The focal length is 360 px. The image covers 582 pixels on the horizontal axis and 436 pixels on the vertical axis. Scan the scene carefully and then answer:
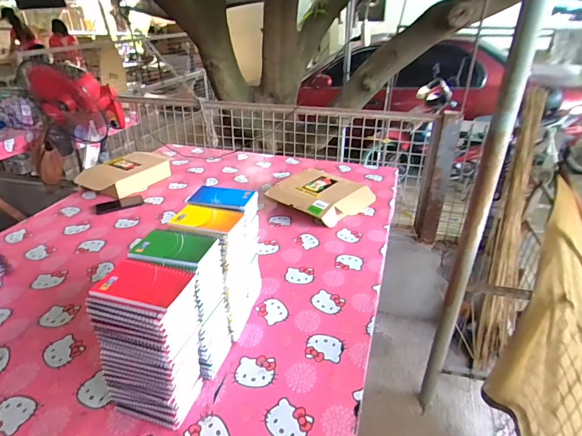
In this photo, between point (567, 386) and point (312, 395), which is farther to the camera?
point (567, 386)

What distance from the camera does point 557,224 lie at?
1365mm

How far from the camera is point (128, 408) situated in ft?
2.20

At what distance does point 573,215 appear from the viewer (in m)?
1.24

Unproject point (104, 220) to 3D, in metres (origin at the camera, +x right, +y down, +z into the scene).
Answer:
(-0.676, 0.008, 1.320)

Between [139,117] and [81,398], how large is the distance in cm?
186.6

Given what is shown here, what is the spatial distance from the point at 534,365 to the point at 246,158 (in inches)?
60.41

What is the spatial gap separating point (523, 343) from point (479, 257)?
533 millimetres

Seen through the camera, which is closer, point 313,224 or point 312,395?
point 312,395

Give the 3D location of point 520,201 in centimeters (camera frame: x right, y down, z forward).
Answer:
(100.9, -7.2, 159.7)

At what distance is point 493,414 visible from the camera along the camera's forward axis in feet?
5.54

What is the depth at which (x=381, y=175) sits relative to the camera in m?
1.67

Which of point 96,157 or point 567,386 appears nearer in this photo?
point 567,386

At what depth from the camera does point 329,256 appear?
1113 millimetres

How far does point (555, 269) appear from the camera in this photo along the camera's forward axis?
4.328ft

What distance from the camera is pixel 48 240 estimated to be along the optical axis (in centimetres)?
120.5

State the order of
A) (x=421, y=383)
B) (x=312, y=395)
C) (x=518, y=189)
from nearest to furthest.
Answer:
1. (x=312, y=395)
2. (x=518, y=189)
3. (x=421, y=383)

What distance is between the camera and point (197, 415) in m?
0.67

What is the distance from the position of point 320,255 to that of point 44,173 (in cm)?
203.0

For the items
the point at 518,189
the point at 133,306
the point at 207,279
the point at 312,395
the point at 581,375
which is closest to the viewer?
the point at 133,306

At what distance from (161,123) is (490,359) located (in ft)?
7.26

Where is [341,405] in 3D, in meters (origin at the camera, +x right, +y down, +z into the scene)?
(0.095, 0.355, 0.688)

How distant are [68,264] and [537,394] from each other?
1.71 m
